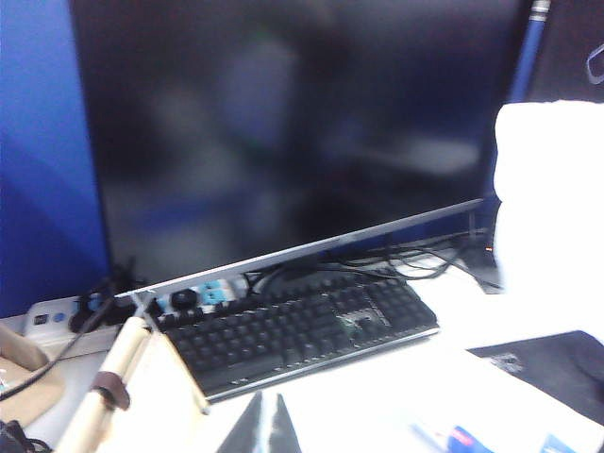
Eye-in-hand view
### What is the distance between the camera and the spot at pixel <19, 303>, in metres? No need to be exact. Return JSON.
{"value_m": 0.61}

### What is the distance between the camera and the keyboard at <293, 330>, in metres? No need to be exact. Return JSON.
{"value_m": 0.58}

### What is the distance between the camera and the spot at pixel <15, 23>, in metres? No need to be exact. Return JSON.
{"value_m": 0.46}

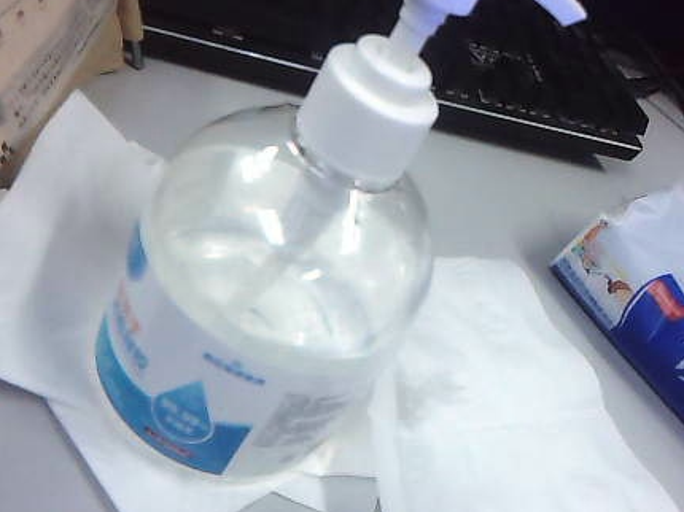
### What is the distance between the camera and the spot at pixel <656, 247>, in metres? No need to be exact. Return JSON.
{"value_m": 0.36}

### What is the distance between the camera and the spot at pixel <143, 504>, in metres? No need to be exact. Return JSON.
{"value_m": 0.21}

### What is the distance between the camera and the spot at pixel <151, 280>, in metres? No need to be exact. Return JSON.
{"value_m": 0.19}

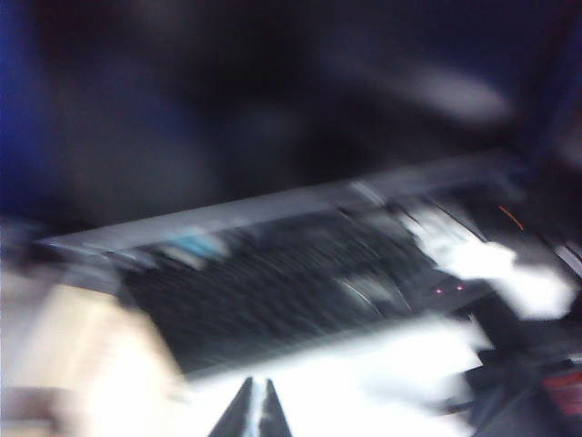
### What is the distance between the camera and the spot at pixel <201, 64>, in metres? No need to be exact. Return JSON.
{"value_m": 0.28}

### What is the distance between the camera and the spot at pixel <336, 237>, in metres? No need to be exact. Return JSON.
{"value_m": 0.53}

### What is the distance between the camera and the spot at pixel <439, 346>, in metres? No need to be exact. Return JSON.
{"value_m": 0.50}

